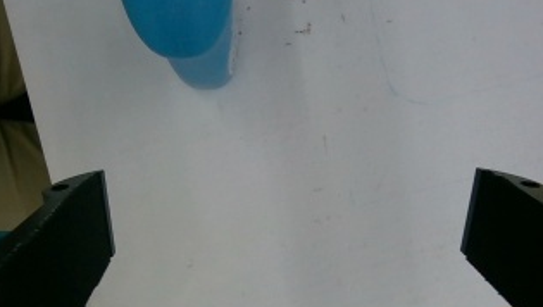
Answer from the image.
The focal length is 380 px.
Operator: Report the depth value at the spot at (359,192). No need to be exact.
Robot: 330 millimeters.
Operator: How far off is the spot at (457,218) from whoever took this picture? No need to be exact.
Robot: 337 millimeters.
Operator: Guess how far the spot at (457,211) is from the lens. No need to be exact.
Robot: 337 millimeters.
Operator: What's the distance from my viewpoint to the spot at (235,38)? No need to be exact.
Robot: 316 millimeters.
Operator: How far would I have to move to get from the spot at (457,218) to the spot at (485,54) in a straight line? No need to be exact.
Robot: 143 millimeters.
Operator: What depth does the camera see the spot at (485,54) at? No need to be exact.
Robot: 332 millimeters.
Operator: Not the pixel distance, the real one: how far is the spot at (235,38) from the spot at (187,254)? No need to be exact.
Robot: 190 millimeters.
